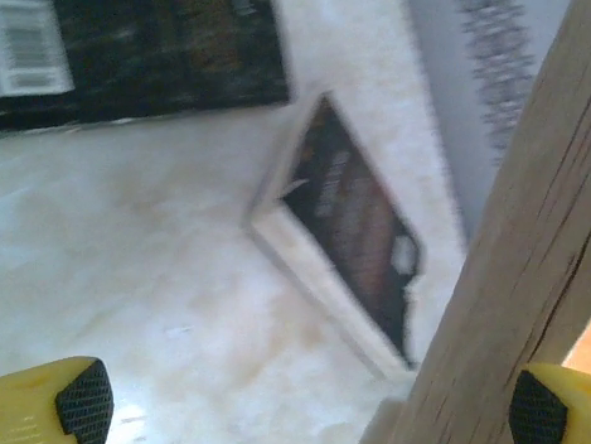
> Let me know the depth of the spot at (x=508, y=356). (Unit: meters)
approx. 0.101 m
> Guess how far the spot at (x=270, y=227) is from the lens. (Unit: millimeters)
approx. 322 mm
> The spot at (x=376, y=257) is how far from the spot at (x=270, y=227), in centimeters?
approx. 12.4 cm
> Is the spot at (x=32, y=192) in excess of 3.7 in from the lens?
yes
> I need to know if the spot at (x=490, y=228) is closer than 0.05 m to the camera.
no
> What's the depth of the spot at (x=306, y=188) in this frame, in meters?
approx. 0.349 m
